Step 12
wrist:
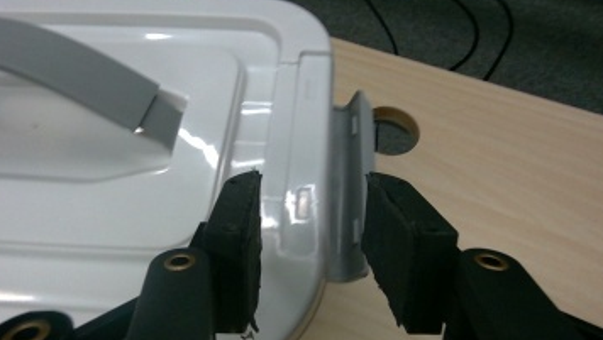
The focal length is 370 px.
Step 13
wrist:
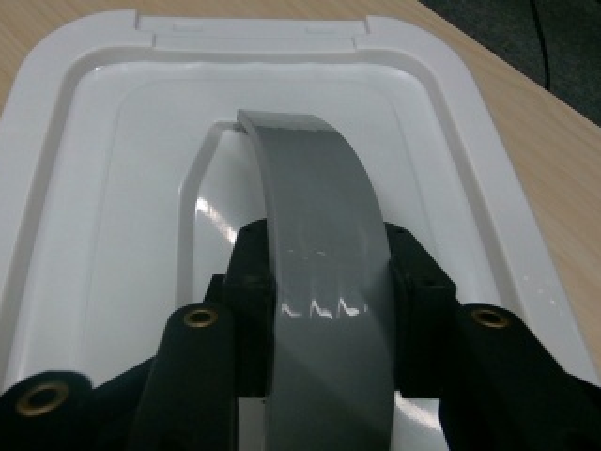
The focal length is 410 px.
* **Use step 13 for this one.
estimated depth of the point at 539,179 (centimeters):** 32.4
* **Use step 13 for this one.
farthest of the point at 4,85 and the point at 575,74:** point at 575,74
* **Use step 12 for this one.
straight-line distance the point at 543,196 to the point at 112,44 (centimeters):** 32.2
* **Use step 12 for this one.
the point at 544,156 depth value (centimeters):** 29.3
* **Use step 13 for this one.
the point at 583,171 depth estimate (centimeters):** 32.8
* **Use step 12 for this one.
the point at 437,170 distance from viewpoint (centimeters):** 28.7
